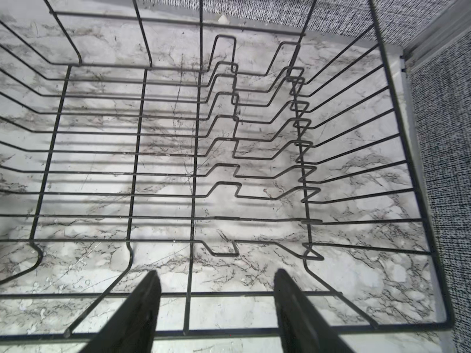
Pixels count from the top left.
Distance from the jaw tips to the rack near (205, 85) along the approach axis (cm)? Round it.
28

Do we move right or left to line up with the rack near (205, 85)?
left

